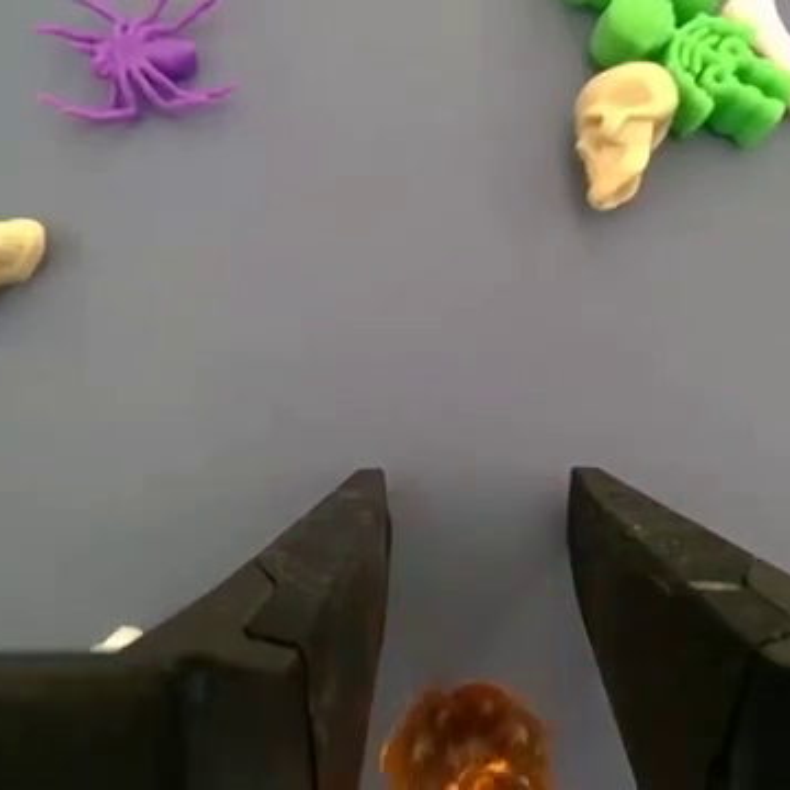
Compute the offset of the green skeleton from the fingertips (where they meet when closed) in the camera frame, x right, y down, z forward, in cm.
(3.8, -7.5, 0.8)

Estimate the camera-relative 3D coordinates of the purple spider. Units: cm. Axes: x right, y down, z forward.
(-4.5, -5.7, 12.0)

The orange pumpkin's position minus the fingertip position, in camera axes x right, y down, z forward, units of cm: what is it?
(-0.2, 3.2, -0.7)

